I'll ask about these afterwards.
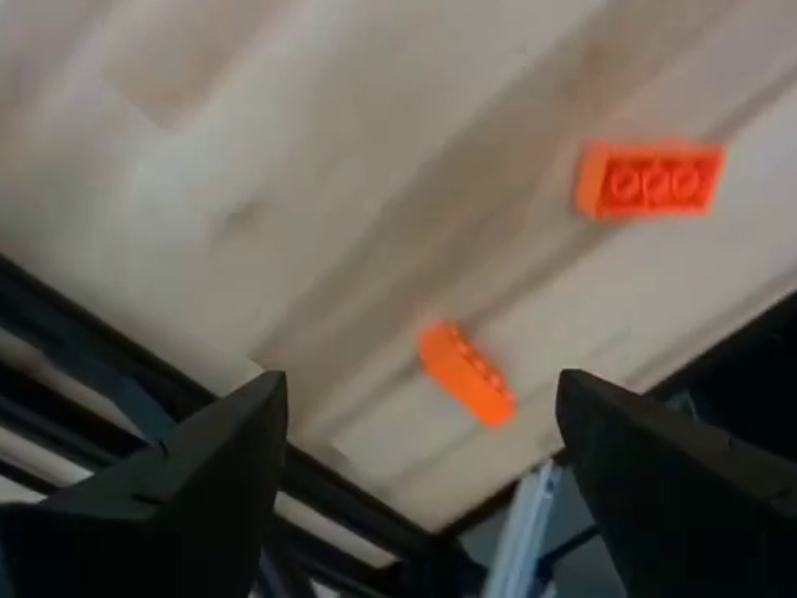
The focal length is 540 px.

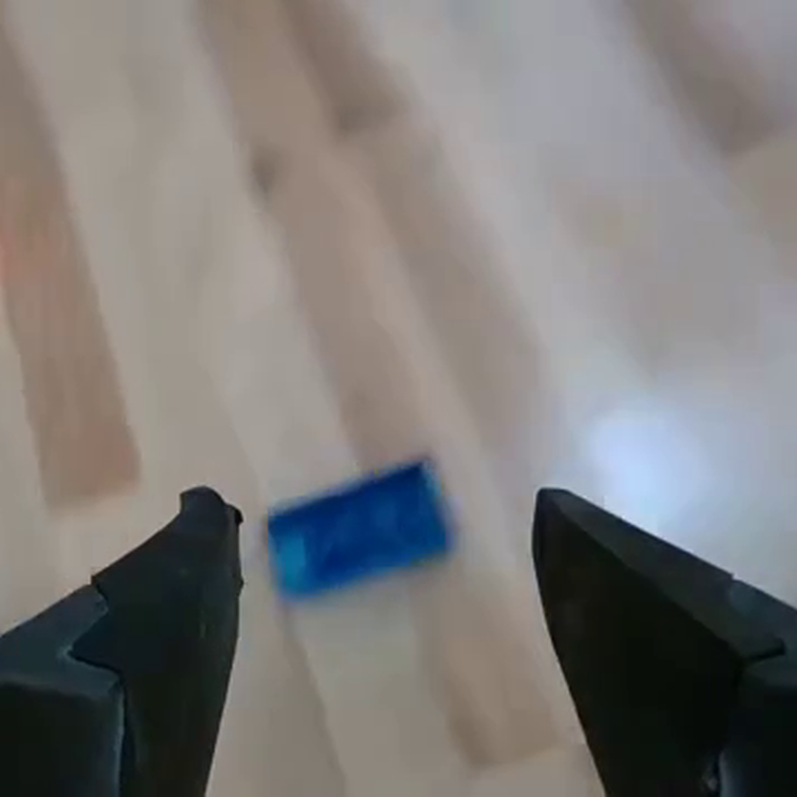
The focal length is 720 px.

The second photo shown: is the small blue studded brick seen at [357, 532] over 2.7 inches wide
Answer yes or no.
no
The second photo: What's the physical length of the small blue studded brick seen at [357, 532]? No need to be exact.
3 inches
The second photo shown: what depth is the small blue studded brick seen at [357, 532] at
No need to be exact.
10 inches
